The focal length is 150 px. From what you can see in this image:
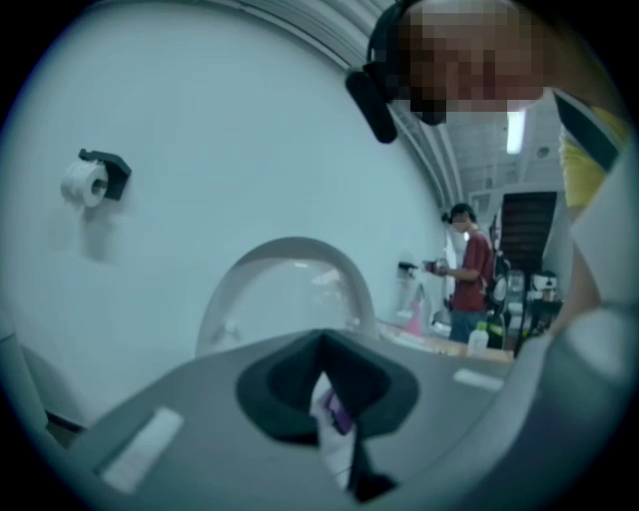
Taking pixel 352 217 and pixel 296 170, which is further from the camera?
pixel 352 217

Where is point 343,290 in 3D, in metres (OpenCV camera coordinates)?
(0.055, 0.084, 0.352)

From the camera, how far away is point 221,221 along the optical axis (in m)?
0.402

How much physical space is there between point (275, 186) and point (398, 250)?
107.5 cm

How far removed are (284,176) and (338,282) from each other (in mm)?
452

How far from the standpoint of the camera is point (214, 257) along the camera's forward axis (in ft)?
1.285

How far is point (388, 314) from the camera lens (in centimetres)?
109.6

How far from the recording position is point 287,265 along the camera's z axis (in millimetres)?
272

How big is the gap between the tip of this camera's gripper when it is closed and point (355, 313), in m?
0.272

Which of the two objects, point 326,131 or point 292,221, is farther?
point 326,131

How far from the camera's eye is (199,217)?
0.360m

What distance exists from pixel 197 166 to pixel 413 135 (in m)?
2.166

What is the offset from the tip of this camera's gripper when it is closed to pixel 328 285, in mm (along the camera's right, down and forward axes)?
(10, 14, 220)

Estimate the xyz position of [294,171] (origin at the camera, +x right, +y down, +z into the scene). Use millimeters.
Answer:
(-109, -343, 554)

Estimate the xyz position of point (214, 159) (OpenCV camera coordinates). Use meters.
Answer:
(-0.340, -0.309, 0.370)

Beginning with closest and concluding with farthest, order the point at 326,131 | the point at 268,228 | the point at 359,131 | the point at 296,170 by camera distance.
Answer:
the point at 268,228
the point at 296,170
the point at 326,131
the point at 359,131

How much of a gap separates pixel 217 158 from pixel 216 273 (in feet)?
1.215

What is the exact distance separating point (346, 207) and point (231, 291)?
682 mm

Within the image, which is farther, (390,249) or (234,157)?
(390,249)

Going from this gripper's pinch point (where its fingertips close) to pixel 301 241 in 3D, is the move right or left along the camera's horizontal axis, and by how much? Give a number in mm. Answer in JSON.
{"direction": "left", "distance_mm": 44}

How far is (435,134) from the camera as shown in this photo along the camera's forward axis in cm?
117.0

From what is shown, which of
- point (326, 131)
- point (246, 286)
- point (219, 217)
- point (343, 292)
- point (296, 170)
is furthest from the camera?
point (326, 131)

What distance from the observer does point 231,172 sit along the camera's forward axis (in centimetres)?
40.9

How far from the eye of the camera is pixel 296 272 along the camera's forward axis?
0.935 feet

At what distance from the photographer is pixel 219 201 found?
394 millimetres

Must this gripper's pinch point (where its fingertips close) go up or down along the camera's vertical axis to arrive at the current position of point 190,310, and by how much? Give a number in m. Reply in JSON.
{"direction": "down", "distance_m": 0.108}
